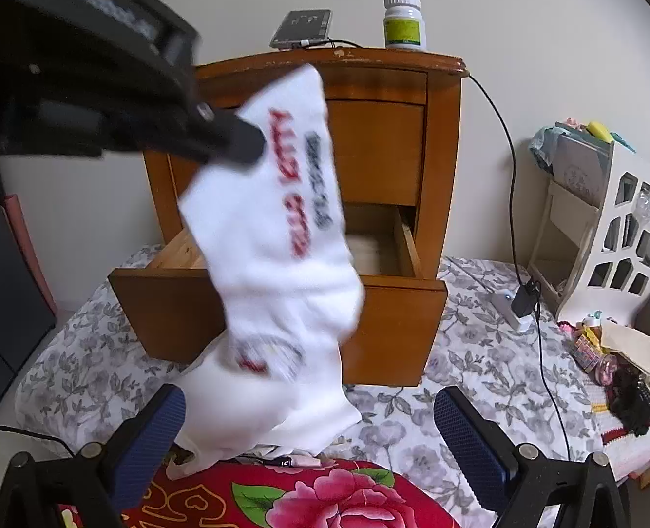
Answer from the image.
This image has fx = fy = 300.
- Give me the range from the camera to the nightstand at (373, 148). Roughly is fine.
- 15 in
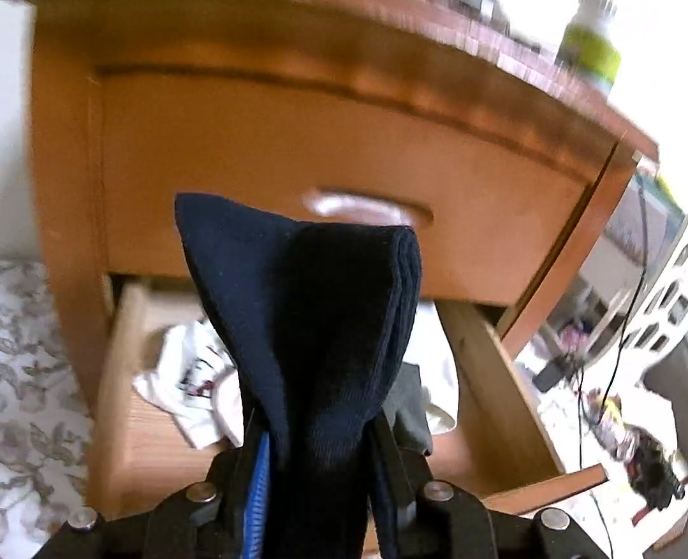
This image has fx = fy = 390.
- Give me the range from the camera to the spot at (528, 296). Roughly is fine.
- 15 in
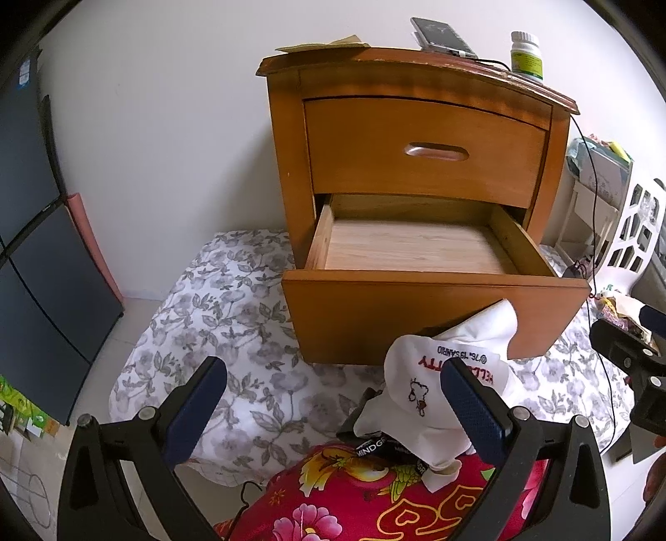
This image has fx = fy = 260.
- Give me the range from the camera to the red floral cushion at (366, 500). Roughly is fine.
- 6 in
